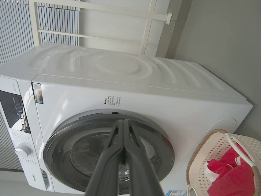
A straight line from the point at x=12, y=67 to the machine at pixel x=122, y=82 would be 0.352 m long.
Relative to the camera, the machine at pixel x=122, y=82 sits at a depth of 0.463 m.
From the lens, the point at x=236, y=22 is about 0.623 m away.
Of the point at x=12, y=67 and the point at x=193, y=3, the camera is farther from the point at x=193, y=3.
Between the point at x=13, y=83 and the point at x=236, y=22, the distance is 0.826 m.
